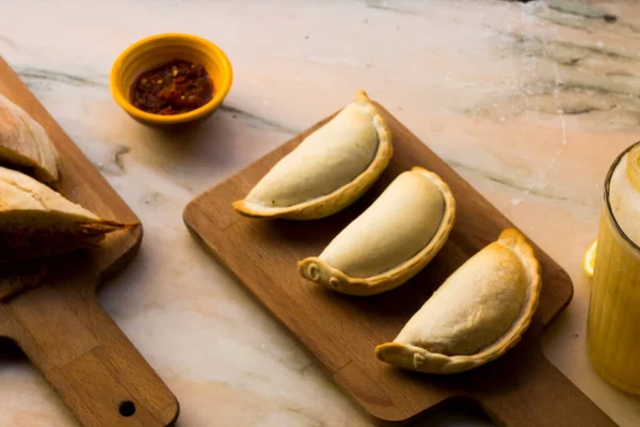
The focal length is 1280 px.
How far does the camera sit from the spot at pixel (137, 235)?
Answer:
896 mm
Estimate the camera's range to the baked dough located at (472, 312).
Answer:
820 mm
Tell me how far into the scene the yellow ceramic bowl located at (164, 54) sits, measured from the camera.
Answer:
975 mm
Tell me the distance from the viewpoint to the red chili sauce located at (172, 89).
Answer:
953 mm
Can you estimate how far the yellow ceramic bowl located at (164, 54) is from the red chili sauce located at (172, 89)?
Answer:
37 mm
